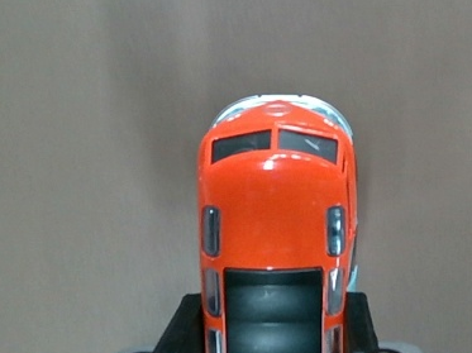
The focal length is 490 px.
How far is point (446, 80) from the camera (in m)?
0.181
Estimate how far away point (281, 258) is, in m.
0.130
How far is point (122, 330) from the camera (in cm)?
18.4
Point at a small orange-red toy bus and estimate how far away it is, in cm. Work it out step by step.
Position in the image: (275, 153)
Opposite edges: (200, 263), (353, 263)
Size in the image = 353 - 200 = 153 px
True size: about 4.3 cm
Distance = focal length * true size / size in the image = 490 * 4.3 / 153 = 13.8 cm
